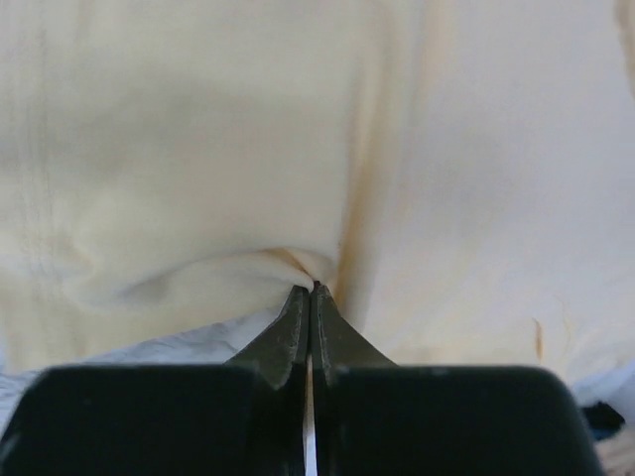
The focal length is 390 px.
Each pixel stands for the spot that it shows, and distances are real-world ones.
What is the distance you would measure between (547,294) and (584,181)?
0.306ft

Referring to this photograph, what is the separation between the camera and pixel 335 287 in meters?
0.193

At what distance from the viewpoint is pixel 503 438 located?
3.0cm

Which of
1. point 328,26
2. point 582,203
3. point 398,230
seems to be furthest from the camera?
point 582,203

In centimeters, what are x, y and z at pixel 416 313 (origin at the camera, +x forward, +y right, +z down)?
(23.1, 6.0, 4.5)

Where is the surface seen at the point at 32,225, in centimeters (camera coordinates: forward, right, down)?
(12.3, -9.1, -0.4)

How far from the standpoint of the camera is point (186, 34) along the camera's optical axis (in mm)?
114

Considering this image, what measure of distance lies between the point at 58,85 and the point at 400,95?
116 mm

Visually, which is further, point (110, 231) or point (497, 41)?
point (497, 41)

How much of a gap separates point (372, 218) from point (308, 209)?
35mm

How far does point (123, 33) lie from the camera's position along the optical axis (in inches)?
4.27

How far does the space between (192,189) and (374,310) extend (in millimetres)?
122

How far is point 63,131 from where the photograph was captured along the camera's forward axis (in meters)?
0.115

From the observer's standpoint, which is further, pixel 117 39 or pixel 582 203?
pixel 582 203

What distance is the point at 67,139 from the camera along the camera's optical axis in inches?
4.57

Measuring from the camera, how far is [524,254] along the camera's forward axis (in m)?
0.245

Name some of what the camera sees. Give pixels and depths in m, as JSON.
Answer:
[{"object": "fabric", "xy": [249, 149], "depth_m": 0.139}]

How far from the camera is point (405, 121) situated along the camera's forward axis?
0.160 metres
